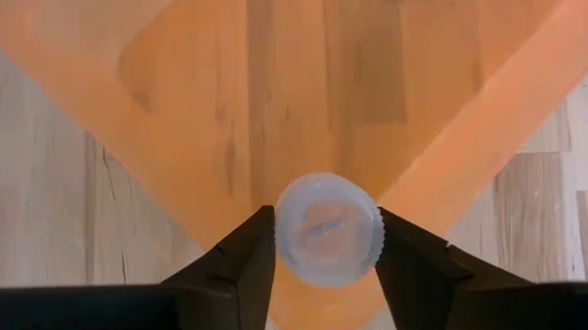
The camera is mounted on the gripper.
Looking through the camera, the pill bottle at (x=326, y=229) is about ninety-three millimetres away.
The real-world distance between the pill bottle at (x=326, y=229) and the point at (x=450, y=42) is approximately one hundred forty-one millimetres.
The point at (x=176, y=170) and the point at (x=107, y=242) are fifty-four millimetres apart.
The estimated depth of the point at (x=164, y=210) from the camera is one hundred sixty-eight millimetres.
